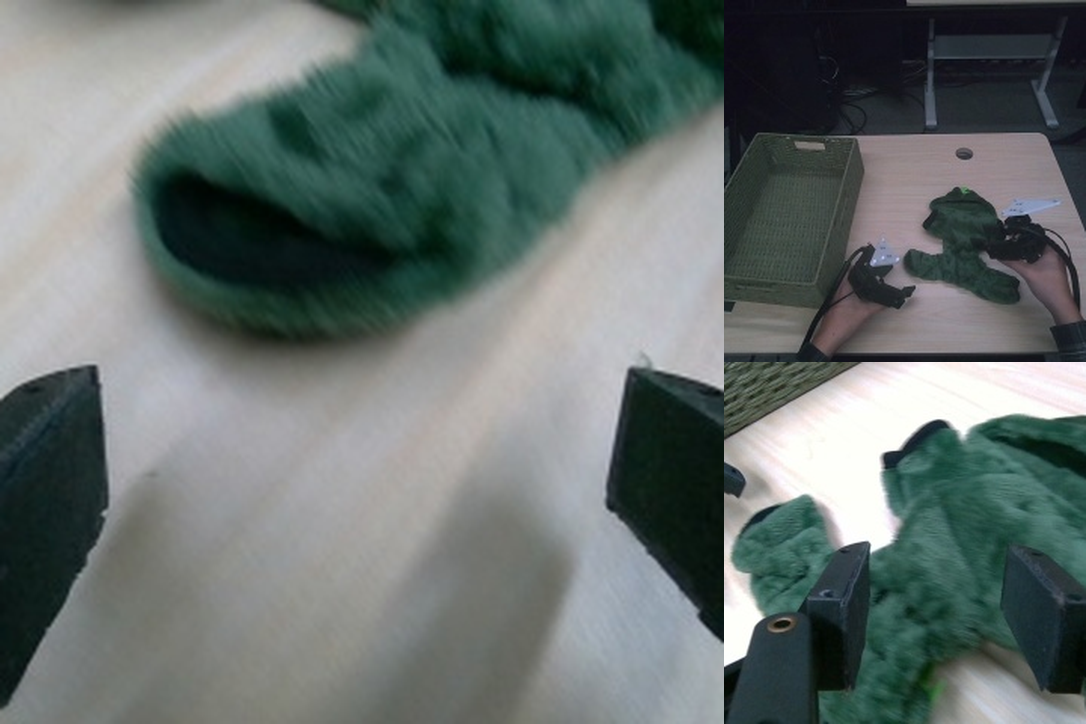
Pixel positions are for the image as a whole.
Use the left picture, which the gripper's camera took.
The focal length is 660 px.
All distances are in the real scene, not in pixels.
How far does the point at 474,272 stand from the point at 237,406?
49 millimetres

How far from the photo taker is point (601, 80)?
0.14 m

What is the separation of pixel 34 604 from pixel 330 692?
54 mm

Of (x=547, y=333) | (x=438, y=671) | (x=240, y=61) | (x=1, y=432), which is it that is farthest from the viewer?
(x=240, y=61)

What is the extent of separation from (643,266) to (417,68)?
62mm

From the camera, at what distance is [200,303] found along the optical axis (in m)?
0.12

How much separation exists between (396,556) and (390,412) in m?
0.03

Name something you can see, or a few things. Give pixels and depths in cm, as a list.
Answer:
- sleeve cuff (297, 251): 11.4 cm

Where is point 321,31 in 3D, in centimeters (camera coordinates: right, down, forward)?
(-1.0, -8.2, 16.2)

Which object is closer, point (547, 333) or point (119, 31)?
point (547, 333)

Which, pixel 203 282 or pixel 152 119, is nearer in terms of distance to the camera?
pixel 203 282

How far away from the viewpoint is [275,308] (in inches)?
4.49

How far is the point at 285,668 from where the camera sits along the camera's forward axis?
100 mm

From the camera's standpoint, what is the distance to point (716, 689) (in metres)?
0.11

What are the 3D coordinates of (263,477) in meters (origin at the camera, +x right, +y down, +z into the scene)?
(-0.017, 0.020, 0.113)

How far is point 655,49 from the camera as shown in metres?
0.14

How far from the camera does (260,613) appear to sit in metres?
0.10

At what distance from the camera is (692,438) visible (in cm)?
7.3
